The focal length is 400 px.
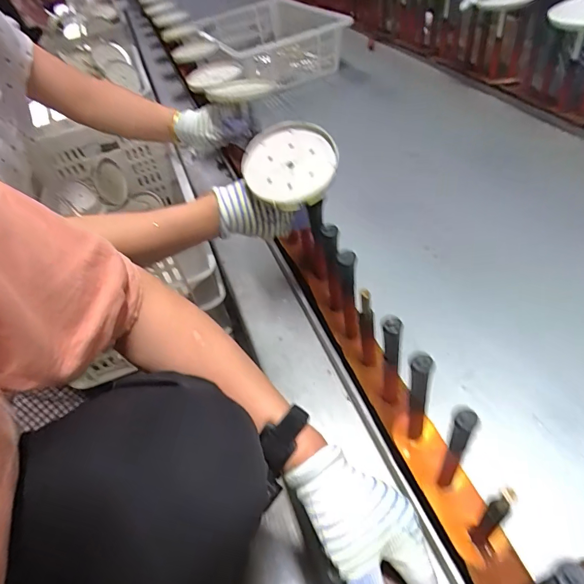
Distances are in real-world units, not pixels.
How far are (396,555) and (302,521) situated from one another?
0.273 metres

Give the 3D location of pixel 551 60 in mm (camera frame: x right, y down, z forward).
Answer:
(637, -568, 974)

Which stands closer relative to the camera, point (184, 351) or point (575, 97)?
point (184, 351)

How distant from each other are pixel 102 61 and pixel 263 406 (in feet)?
4.460

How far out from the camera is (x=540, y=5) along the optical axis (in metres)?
0.918

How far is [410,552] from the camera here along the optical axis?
0.317m

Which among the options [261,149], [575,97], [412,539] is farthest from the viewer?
[575,97]

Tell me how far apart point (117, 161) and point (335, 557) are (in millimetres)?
965

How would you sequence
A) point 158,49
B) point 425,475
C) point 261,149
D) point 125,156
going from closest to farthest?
point 425,475 → point 261,149 → point 125,156 → point 158,49

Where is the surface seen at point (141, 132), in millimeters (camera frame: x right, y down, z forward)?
(-288, -305, 759)

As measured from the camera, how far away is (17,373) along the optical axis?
263 millimetres

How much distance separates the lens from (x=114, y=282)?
0.316 meters

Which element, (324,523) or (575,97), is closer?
(324,523)

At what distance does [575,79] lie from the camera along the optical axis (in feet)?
2.657

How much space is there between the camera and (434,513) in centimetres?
37.6

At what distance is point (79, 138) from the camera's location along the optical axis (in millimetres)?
1030

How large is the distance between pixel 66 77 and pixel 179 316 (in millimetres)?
595

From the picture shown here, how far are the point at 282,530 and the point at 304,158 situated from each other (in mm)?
500

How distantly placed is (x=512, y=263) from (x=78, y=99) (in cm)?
91.5

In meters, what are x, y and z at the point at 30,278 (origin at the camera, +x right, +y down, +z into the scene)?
(-0.167, -0.009, 0.253)

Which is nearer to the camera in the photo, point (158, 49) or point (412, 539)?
point (412, 539)

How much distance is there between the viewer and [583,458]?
1.334 ft

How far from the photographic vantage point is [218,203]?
491 millimetres
